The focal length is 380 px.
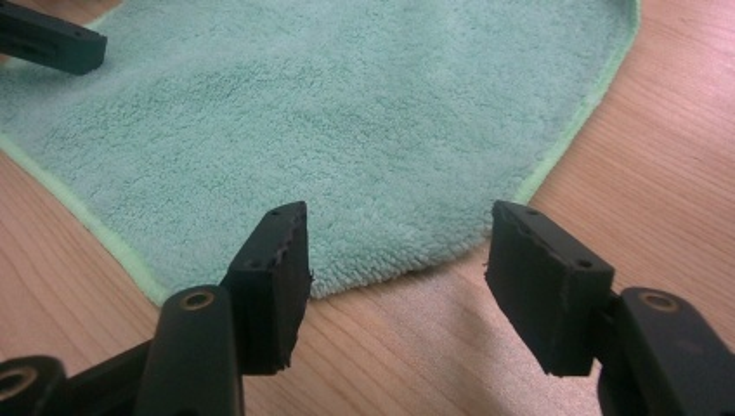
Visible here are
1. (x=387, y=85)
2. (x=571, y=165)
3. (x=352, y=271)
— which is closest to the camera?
(x=352, y=271)

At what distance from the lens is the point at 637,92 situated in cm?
16.2

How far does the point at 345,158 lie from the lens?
0.152m

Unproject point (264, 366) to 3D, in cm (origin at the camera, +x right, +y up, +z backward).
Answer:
(-2.0, -3.1, -7.3)

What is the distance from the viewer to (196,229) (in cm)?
13.9

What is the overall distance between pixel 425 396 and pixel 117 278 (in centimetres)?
11.9

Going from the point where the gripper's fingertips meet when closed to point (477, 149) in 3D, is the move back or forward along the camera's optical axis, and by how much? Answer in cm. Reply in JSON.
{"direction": "forward", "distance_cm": 3.4}

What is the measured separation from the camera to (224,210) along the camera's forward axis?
0.143 meters

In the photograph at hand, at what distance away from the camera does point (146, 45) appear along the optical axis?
0.200 meters

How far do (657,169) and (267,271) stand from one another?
15.3cm

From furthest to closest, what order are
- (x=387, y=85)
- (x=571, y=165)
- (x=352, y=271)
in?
1. (x=387, y=85)
2. (x=571, y=165)
3. (x=352, y=271)

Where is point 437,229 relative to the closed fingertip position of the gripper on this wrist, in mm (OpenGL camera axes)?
(14, -1, -12)

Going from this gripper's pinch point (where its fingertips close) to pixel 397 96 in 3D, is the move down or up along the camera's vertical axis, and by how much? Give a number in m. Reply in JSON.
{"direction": "up", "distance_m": 0.056}

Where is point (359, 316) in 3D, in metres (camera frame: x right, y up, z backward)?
(-0.002, -0.037, -0.128)

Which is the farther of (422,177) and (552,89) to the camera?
(552,89)

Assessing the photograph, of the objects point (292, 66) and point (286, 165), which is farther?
point (292, 66)

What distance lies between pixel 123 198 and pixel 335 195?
0.299 feet

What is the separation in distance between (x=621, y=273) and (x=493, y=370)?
5.6 centimetres

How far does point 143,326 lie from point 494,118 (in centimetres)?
15.6

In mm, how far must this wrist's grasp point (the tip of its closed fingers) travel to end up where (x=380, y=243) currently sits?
11

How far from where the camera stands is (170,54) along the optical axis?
0.194 meters

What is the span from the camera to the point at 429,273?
133 millimetres

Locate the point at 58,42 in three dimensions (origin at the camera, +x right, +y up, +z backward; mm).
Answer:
(-141, 76, -171)

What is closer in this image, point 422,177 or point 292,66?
point 422,177

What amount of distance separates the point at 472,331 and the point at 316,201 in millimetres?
70

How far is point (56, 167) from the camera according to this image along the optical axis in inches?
6.58

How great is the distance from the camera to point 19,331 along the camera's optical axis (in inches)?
5.31
